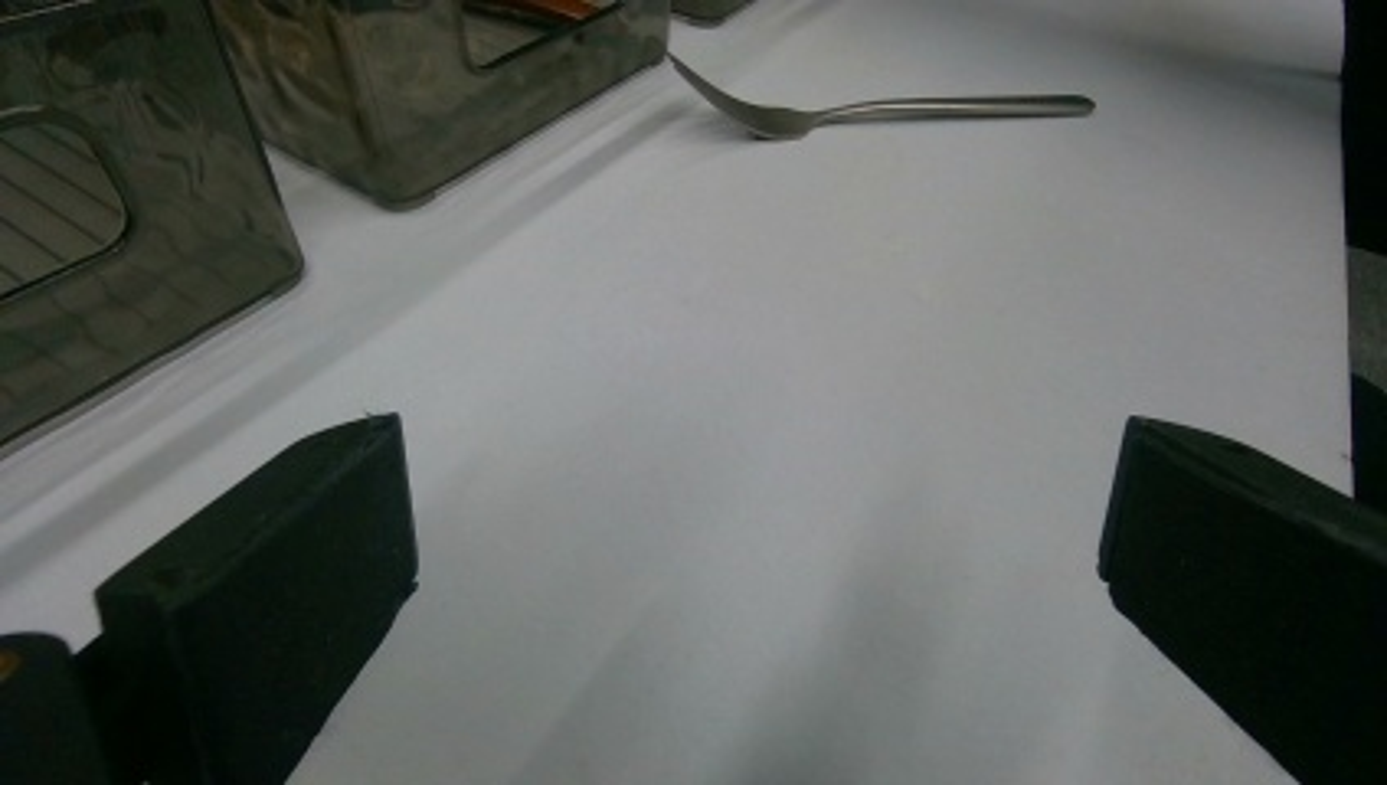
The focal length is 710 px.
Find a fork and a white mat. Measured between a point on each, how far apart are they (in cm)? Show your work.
Fork: pixel (884, 109), depth ≈ 28.4 cm
White mat: pixel (786, 377), depth ≈ 18.8 cm
Difference across the image ≈ 12.1 cm
Depth difference = 28.4 - 18.8 = 9.6 cm
Distance = sqrt(difference across the image^2 + depth difference^2) = sqrt(12.1^2 + 9.6^2) = 15.4 cm
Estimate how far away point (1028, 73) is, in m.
0.32
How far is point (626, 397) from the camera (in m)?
0.18
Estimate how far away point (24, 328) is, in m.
0.14
